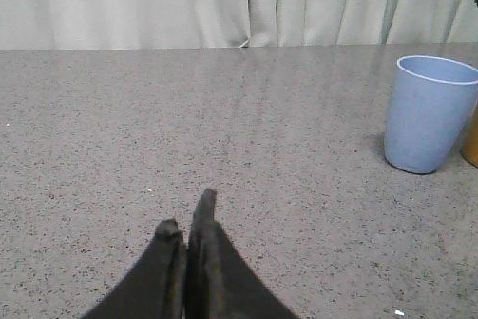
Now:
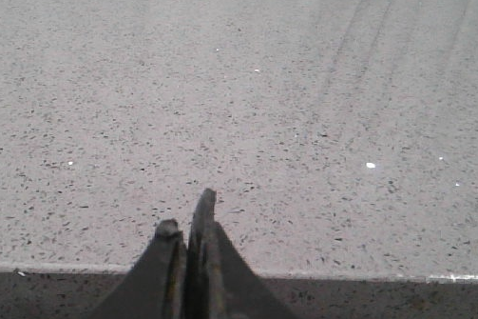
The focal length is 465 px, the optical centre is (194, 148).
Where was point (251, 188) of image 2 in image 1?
hidden
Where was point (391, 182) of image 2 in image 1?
hidden
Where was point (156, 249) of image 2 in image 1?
on the gripper
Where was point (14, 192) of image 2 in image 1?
out of view
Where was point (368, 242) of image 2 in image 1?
out of view
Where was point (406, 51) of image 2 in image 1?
[269, 149]
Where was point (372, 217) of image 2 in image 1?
out of view
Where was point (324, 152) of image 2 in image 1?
hidden
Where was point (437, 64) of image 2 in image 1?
[292, 160]
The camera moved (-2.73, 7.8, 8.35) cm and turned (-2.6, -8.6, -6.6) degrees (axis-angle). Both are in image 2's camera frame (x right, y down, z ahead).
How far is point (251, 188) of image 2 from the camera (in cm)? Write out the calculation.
Same point in image 1: hidden, so can't triangulate
Depth by eye ≈ 23.3 cm
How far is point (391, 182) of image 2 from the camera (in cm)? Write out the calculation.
Same point in image 1: hidden, so can't triangulate
Depth by eye ≈ 24.5 cm
